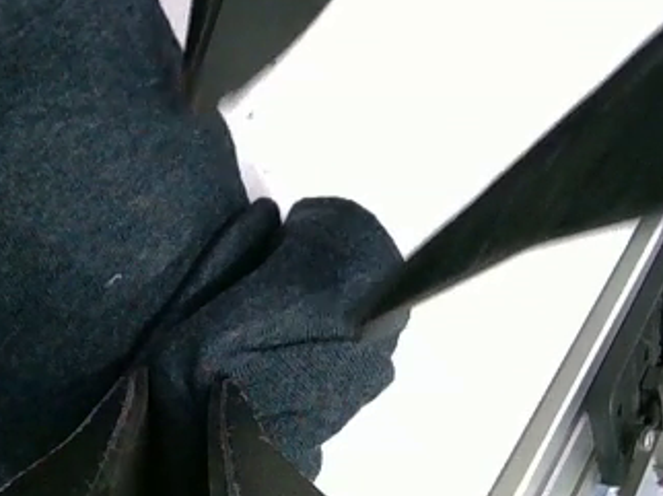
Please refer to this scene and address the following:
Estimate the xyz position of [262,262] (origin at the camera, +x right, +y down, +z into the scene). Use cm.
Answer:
(-1.4, 0.3, 16.0)

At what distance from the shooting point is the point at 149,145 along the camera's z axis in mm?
147

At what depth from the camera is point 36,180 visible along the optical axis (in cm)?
12.9

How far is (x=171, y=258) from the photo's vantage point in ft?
0.491

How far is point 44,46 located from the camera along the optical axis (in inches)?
5.02

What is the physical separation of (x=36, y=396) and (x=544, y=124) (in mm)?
242

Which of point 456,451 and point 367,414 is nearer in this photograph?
point 367,414

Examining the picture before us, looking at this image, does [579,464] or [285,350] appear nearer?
[285,350]

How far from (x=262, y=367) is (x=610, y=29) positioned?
29.0 cm

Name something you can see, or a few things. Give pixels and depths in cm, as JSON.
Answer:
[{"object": "bunched navy sock", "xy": [33, 256], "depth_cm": 12.9}]

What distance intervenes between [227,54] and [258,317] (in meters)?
0.047

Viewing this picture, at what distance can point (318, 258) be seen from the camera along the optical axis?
15.6 cm

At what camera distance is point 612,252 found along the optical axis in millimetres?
392

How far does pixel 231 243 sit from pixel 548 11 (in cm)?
21.0

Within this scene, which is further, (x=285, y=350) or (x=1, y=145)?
(x=285, y=350)

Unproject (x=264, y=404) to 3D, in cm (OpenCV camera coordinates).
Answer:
(-1.2, 2.9, 14.6)

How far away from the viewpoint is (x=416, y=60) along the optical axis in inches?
9.60

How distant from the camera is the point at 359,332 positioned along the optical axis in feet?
0.513
